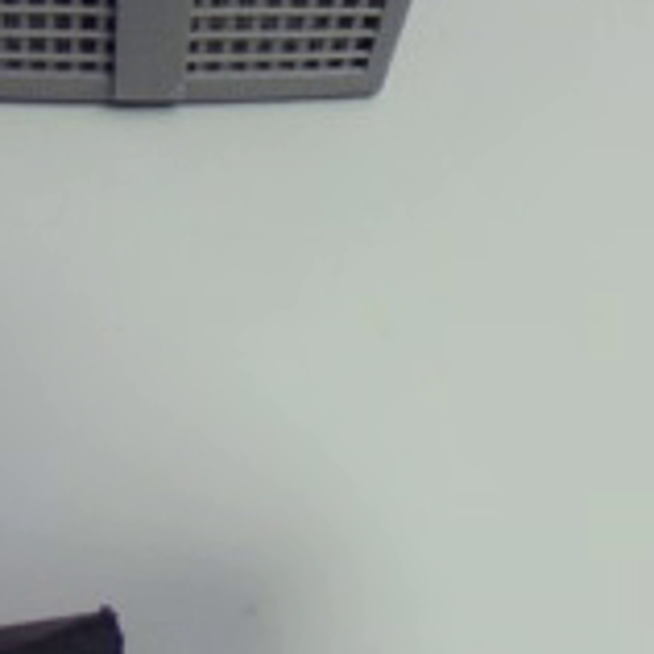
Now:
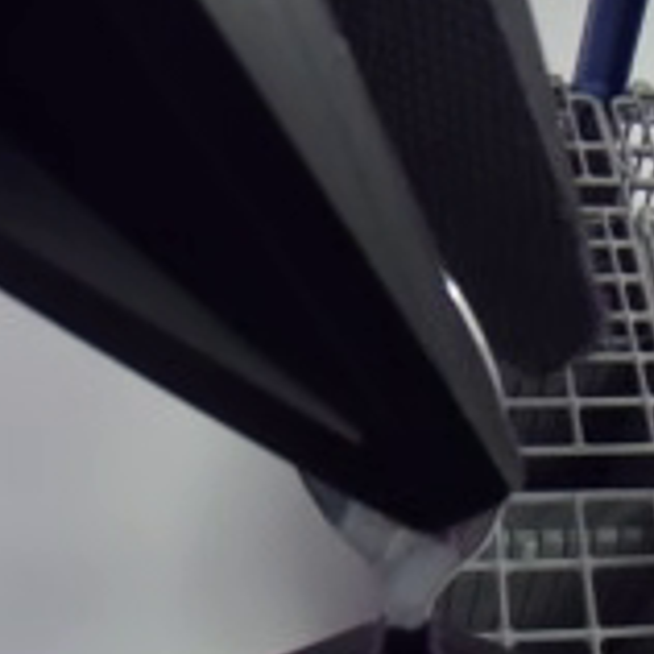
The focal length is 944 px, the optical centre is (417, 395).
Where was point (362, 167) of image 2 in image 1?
out of view
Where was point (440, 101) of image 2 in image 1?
out of view
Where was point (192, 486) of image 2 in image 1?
out of view
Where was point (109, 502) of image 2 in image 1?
out of view
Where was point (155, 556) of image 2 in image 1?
out of view
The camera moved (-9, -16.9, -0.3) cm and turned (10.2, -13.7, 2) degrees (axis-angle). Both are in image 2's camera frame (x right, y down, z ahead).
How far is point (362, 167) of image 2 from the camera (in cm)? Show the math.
Same point in image 1: out of view, so can't triangulate
Depth by eye ≈ 6.5 cm
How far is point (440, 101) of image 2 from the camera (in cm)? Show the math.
Same point in image 1: out of view, so can't triangulate
Depth by eye ≈ 9.5 cm
